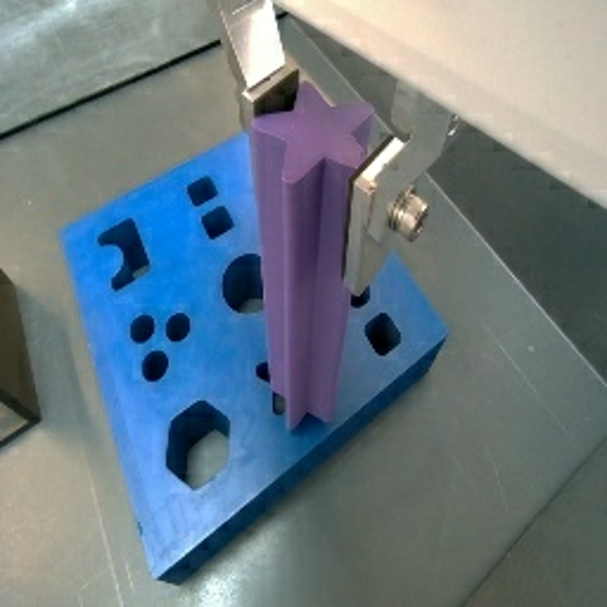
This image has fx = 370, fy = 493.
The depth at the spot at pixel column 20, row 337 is 32 centimeters.
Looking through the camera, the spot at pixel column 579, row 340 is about 32 centimeters away.
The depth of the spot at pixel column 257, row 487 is 23 centimeters.
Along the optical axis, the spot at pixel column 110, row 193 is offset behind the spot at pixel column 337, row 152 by 28 centimeters.
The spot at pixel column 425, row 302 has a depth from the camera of 28 centimeters.
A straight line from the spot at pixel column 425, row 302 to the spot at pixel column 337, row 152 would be 19 centimeters long.
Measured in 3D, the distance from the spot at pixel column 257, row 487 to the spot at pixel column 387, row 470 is 11 centimeters.
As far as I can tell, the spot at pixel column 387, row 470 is 28 centimeters from the camera.
